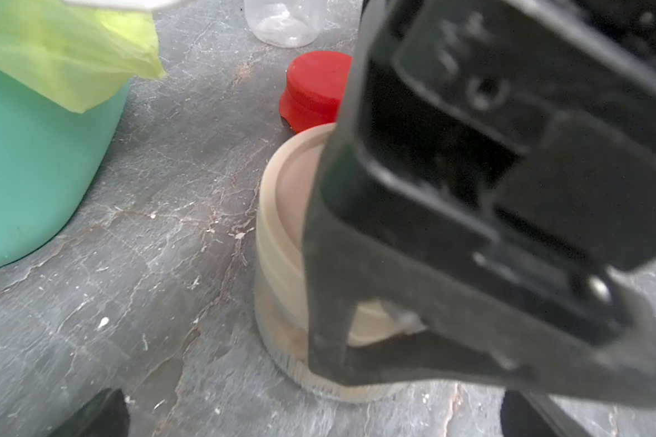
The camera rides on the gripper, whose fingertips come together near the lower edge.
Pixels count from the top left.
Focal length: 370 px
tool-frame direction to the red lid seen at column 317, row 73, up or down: up
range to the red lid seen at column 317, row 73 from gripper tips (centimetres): 21
